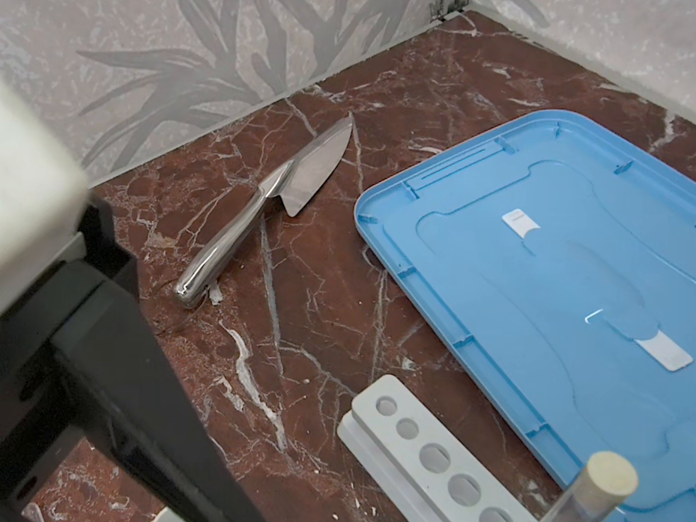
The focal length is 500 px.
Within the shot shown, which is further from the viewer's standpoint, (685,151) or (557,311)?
(685,151)

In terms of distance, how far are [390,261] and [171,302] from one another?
0.20m

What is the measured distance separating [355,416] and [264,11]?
52.1 centimetres

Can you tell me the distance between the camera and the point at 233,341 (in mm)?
432

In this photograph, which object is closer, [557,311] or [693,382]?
[693,382]

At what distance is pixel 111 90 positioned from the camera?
60.0 centimetres

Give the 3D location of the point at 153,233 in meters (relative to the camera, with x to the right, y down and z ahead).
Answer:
(-0.210, -0.028, 0.516)

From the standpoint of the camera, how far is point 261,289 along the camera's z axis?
0.47 meters

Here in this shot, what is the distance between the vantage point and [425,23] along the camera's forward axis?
0.82 m

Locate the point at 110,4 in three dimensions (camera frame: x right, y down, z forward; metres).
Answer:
(-0.273, -0.278, 0.547)

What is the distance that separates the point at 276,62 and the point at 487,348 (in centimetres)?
48.1

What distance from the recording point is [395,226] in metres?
0.50

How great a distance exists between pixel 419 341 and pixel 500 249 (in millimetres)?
110

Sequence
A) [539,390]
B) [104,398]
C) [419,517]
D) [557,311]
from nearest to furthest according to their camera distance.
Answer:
[104,398] < [419,517] < [539,390] < [557,311]

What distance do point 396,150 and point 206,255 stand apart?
240 mm

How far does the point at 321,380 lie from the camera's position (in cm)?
41.0

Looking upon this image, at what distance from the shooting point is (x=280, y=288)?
0.47m

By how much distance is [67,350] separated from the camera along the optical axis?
96 mm

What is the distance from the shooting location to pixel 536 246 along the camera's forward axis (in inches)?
19.00

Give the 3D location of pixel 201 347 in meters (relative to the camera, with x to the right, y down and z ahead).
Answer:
(-0.130, 0.072, 0.430)

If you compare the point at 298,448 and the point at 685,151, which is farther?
the point at 685,151

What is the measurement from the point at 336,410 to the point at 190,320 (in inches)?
6.05

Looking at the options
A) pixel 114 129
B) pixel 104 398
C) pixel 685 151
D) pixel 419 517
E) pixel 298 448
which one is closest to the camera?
pixel 104 398
